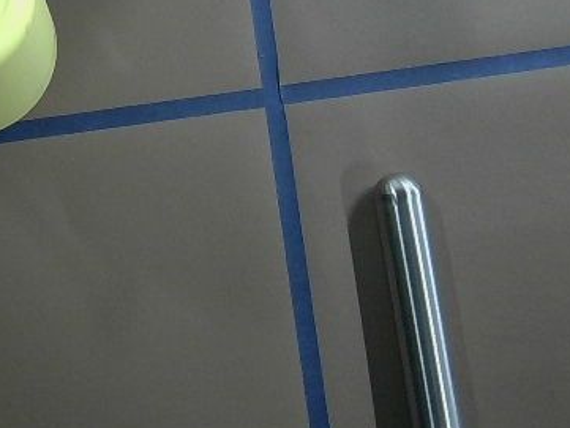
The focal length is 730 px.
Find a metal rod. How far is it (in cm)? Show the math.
Pixel: (400, 198)
Endpoints: (407, 341), (446, 334)
Span in the image = sqrt((446 - 407)^2 + (341 - 334)^2) = 40 px
True span: about 1.9 cm
Depth = focal length * true span / span in the image = 730 * 1.9 / 40 = 34.7 cm
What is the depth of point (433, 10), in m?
0.370
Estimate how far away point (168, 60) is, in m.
0.371
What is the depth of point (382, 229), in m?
0.356
